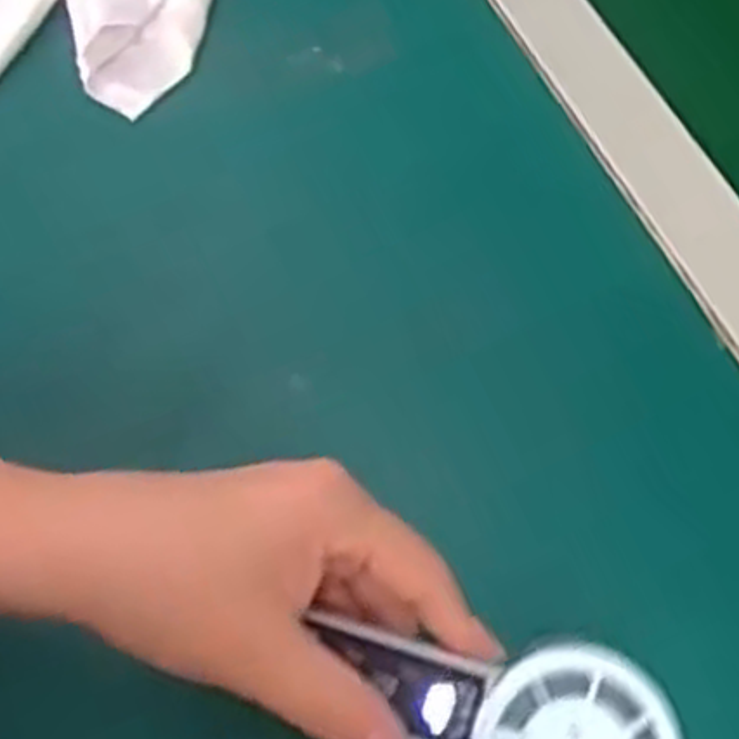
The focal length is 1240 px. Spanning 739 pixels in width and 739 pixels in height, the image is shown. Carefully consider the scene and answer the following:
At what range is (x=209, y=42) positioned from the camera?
59.3 centimetres

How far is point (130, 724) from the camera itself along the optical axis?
44.2cm

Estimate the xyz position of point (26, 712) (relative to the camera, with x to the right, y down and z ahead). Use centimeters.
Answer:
(-11.2, 11.1, 43.6)

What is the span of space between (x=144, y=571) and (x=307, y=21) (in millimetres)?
322

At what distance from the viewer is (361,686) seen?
0.38 meters

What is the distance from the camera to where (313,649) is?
1.235 ft

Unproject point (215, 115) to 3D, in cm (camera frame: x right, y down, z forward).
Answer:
(-7.2, -11.9, 57.6)

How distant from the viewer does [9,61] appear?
59.4 cm

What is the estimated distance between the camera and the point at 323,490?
14.99 inches

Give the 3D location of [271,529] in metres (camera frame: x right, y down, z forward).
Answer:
(-0.028, 0.045, 0.373)

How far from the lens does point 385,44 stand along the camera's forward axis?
0.59 m

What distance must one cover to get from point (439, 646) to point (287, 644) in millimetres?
52

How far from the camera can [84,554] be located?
373 millimetres

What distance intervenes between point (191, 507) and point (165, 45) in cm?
29.2

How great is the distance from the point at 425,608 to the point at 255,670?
2.20 inches

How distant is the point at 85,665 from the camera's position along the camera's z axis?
17.26 inches

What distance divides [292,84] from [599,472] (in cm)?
22.8
